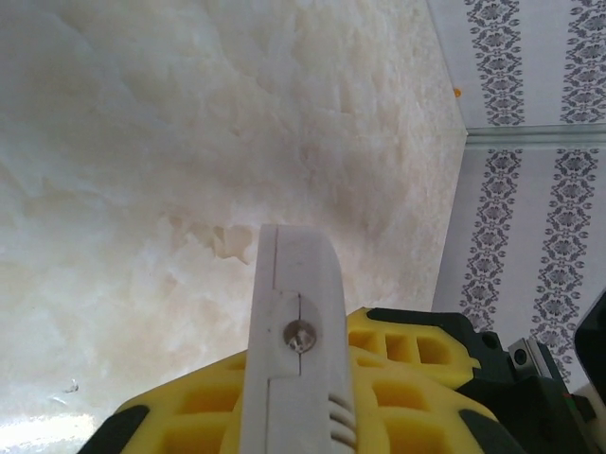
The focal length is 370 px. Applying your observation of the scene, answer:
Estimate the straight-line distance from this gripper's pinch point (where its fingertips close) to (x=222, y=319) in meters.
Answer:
0.184

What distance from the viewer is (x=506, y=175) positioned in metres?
0.820

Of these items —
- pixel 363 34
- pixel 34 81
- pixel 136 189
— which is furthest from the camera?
pixel 363 34

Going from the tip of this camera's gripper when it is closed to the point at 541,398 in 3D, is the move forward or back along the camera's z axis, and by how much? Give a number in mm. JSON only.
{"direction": "forward", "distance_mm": 34}

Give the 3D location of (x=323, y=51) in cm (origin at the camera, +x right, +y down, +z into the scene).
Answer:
(2.4, -15.9, 33.0)

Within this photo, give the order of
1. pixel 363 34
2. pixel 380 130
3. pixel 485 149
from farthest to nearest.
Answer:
pixel 485 149 → pixel 380 130 → pixel 363 34

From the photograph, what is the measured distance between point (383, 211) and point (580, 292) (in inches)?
18.94

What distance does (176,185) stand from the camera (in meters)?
0.223

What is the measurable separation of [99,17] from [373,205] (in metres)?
0.345

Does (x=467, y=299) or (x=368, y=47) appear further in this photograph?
(x=467, y=299)

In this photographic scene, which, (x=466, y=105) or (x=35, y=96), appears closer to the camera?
(x=35, y=96)

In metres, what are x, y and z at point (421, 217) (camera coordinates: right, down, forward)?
(0.208, -0.022, 0.620)

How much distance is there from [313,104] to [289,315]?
11.53 inches

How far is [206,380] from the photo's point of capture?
0.072 metres

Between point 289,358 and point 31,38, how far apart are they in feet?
0.583

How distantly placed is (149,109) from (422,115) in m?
0.467

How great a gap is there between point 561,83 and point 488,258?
35.4 centimetres

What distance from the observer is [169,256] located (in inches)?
8.84

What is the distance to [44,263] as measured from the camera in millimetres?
169

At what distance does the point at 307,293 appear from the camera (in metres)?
0.068

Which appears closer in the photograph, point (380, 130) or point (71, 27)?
point (71, 27)

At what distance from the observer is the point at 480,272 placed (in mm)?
785

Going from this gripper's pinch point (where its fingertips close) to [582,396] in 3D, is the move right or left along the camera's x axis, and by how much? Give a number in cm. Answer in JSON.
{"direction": "right", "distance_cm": 10.9}

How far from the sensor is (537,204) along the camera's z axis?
30.31 inches

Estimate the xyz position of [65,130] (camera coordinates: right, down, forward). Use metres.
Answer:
(-0.106, -0.046, 0.170)

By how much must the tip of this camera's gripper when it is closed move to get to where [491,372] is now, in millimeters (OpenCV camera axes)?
(71, 18, 41)

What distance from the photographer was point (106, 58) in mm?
180
